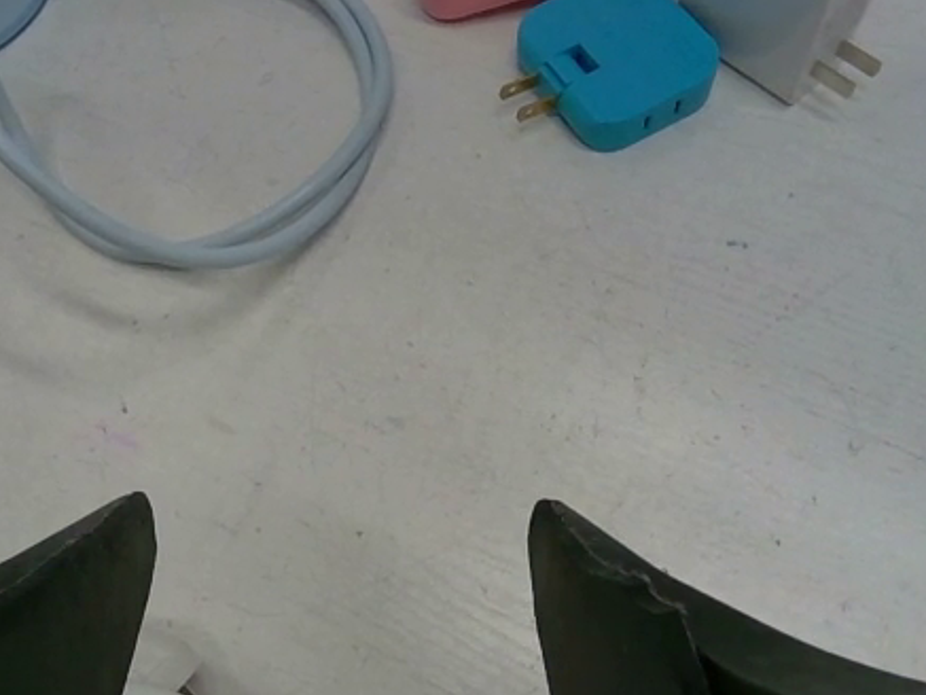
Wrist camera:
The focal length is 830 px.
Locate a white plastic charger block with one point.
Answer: (787, 3)
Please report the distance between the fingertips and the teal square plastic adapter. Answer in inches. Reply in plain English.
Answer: Around 9.0 in to the teal square plastic adapter.
